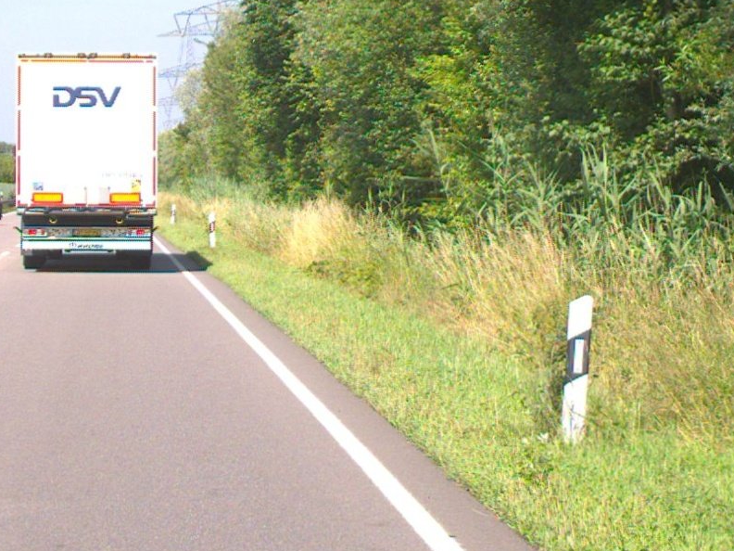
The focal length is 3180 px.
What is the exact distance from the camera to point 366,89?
72.5m

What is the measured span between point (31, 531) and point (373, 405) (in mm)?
8136

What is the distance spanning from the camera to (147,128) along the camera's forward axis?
185ft

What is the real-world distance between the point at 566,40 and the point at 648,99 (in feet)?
24.8

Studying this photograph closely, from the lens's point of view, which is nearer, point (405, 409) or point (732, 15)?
point (405, 409)

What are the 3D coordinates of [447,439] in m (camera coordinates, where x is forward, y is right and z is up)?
(18.42, 0.46, -0.94)

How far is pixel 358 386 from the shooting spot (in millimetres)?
24185

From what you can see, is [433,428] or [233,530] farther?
[433,428]

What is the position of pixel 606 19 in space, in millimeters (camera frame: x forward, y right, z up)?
(38161, 2863, 3046)

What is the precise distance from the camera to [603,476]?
601 inches

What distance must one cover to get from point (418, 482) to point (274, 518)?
1999mm

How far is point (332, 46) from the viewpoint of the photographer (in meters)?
70.7

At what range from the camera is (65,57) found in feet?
184

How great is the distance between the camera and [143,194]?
56515 mm

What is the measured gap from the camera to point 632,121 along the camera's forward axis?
35.2 metres

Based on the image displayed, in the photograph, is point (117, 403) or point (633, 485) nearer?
point (633, 485)

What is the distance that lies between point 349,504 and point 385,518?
764 mm

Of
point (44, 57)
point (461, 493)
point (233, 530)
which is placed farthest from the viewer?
point (44, 57)

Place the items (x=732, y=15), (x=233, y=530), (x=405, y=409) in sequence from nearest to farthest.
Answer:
(x=233, y=530)
(x=405, y=409)
(x=732, y=15)

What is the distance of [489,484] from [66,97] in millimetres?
40799

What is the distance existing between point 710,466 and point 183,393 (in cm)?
687

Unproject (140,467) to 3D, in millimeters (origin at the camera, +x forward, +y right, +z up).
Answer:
(16953, -1211, -1024)

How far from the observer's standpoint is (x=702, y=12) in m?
30.4
